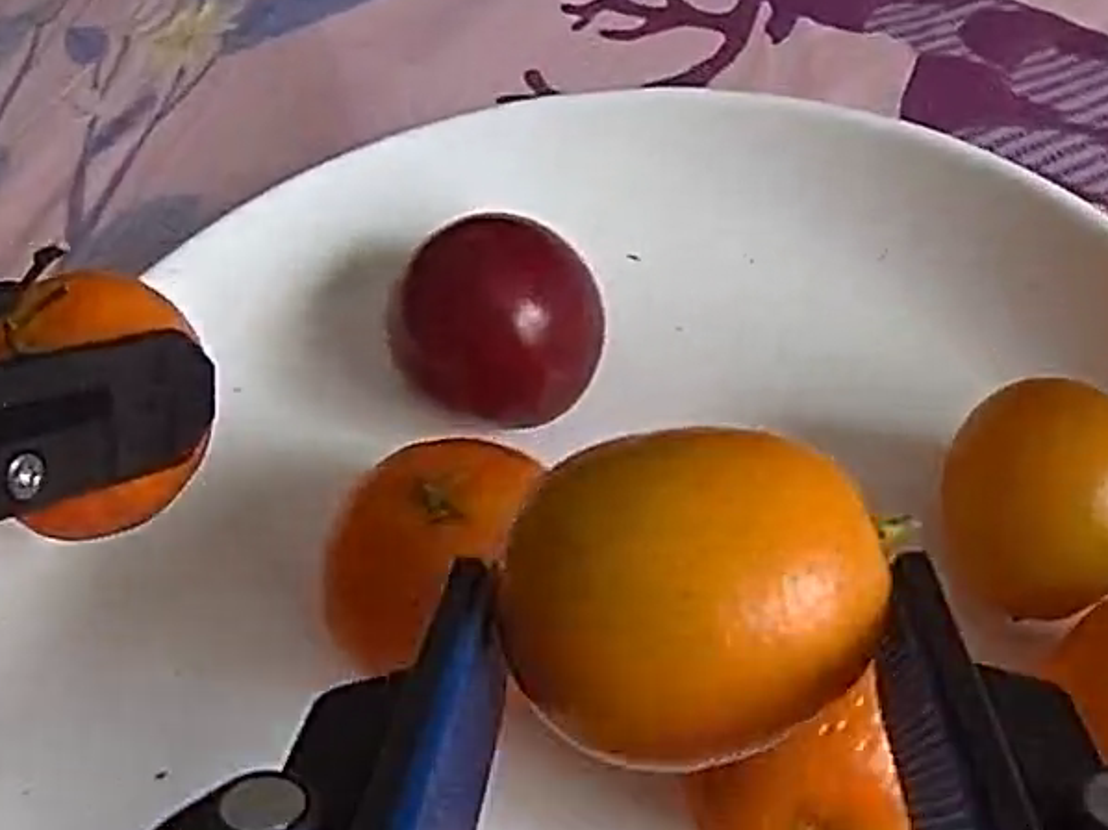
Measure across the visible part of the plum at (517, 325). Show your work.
True span ≈ 3.9 cm
Edges: (396, 285), (602, 353)
Span in the image = √((602 - 396)² + (353 - 285)²) = 217 px
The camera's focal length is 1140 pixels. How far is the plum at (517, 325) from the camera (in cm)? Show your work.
Depth = focal length · true span / span in the image = 1140 · 3.9 / 217 = 20.5 cm
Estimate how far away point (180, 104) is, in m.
0.30
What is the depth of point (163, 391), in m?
0.14
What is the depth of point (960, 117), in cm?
25.8
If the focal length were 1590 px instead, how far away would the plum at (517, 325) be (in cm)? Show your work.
Depth = focal length · true span / span in the image = 1590 · 3.9 / 217 = 28.6 cm
